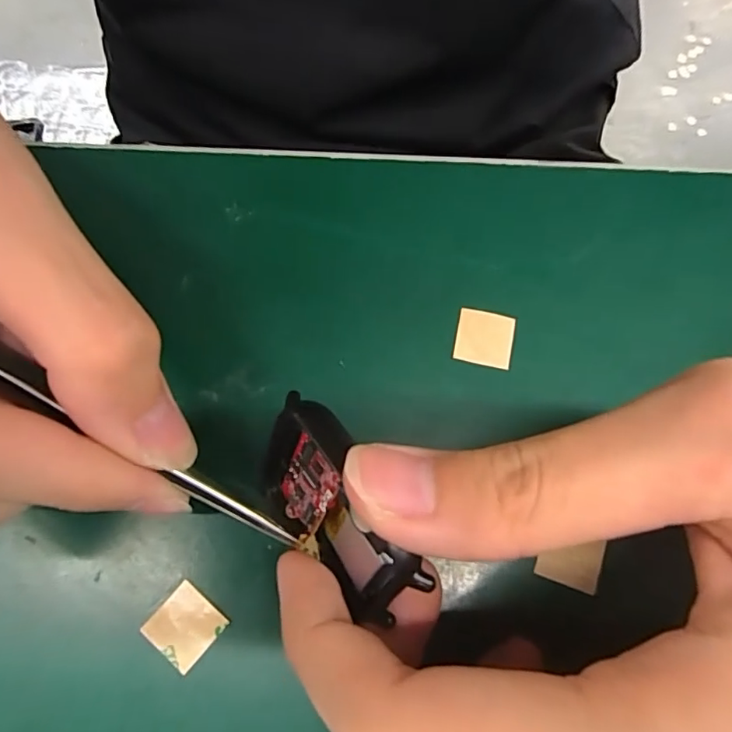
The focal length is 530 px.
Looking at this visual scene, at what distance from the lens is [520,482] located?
0.292ft

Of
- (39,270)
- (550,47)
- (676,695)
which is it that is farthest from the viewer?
(550,47)

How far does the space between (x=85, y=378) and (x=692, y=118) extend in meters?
1.298

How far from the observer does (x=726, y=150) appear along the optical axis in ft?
3.613

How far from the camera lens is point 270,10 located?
0.284 meters

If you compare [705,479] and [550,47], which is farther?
[550,47]

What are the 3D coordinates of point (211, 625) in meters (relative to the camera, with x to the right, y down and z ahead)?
(-0.037, 0.063, 0.123)

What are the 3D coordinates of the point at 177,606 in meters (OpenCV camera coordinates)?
(-0.046, 0.059, 0.125)

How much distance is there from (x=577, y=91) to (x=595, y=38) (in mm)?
31

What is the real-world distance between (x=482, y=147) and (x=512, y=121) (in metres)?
0.022

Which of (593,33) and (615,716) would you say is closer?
(615,716)

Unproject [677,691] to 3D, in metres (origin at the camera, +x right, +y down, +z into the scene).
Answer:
(0.039, 0.041, 0.064)

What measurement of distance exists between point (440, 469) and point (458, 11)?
26.3 centimetres

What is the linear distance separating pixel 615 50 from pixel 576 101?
43 mm

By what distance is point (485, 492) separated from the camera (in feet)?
0.294

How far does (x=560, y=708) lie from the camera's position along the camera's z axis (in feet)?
0.228

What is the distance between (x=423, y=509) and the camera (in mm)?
90

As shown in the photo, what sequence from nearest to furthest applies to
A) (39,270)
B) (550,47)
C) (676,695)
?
(676,695)
(39,270)
(550,47)

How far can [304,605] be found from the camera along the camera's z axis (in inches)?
4.01

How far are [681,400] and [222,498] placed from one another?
0.305 feet

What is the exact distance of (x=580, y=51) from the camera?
13.49 inches

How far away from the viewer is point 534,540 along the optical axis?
8.7 cm

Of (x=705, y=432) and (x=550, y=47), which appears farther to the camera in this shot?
(x=550, y=47)
